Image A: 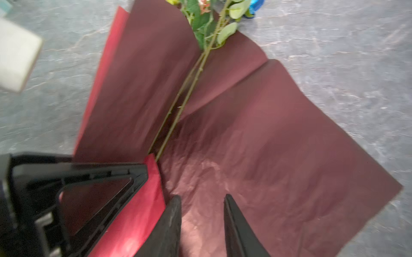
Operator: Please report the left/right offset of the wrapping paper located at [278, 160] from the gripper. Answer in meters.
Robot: 0.118 to the right
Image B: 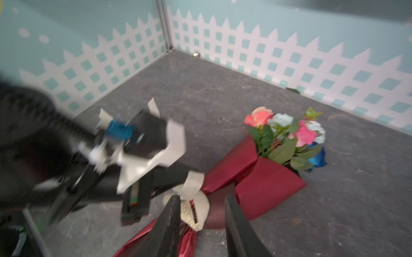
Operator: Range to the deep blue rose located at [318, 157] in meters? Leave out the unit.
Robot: 0.313
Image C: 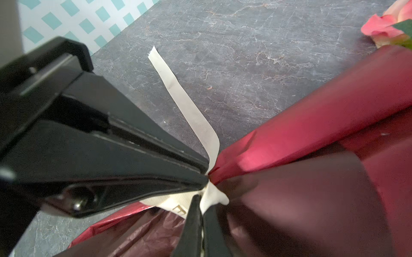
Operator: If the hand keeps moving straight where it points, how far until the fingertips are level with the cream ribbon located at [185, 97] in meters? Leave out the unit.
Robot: 0.136
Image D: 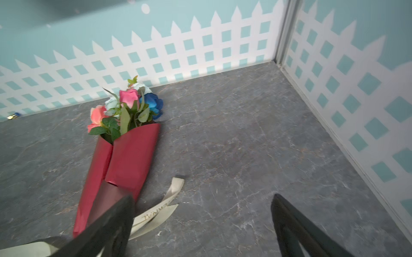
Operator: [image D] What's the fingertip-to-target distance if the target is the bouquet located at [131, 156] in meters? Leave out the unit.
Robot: 0.243
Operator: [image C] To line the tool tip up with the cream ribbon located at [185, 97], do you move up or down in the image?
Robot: up
